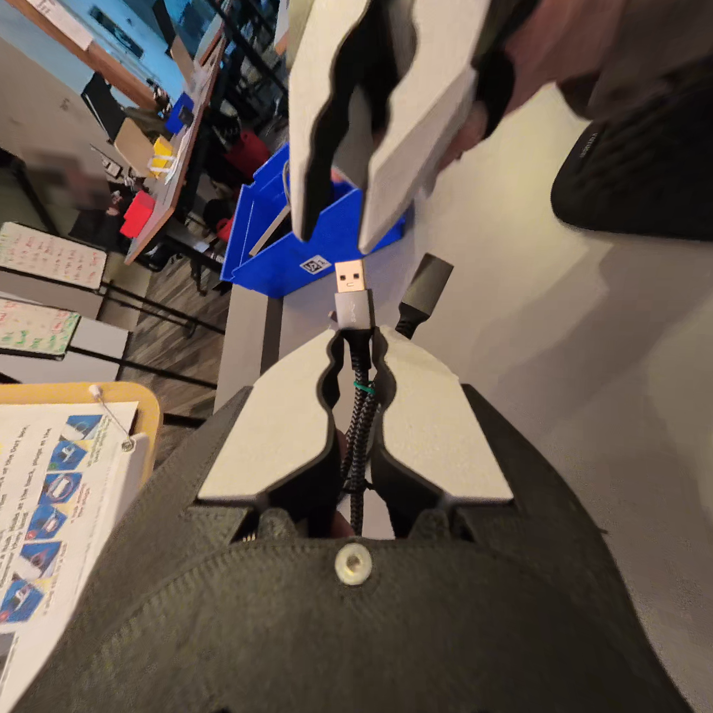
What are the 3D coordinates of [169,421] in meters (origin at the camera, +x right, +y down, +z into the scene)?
(-1.127, 0.391, 1.803)

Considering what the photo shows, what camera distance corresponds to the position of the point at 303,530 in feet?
0.430

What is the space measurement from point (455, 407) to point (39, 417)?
41.8 cm

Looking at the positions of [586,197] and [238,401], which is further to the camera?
[586,197]

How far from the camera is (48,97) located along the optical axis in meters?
4.679

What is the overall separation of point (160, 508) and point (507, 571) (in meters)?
0.065

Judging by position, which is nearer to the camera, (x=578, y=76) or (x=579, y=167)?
(x=578, y=76)

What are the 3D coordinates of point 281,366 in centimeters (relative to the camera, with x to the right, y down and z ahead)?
(-2.5, 0.3, 10.1)

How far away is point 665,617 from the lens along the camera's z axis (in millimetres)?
172

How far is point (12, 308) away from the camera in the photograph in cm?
108.5

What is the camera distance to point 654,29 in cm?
15.3

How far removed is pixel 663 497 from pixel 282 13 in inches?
82.53

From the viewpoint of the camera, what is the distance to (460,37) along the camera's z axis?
9.6 cm

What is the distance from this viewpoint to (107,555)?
0.054 m

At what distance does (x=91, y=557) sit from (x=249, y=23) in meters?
7.064

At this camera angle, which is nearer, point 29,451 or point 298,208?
point 298,208

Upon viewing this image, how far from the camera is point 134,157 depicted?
2.014 metres
